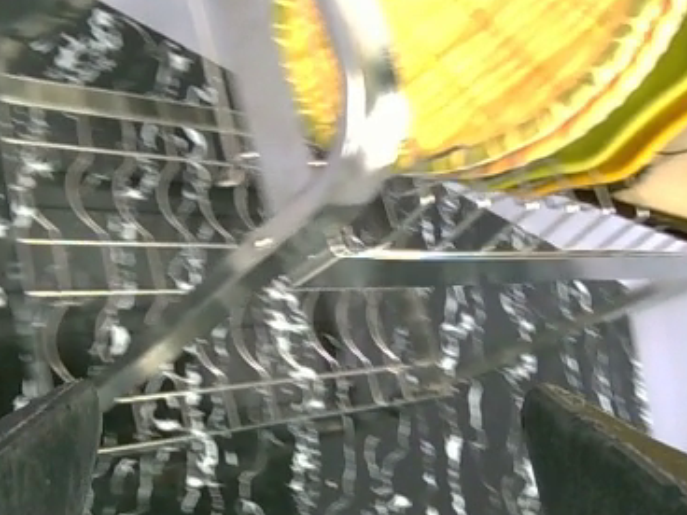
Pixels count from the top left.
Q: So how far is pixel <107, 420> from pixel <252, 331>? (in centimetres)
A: 16.3cm
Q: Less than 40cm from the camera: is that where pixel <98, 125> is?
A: Nope
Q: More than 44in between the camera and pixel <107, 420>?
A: Nope
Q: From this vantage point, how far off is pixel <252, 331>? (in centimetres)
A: 66.0cm
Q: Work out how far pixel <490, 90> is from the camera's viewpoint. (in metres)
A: 0.297m
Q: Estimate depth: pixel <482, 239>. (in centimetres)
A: 94.1cm
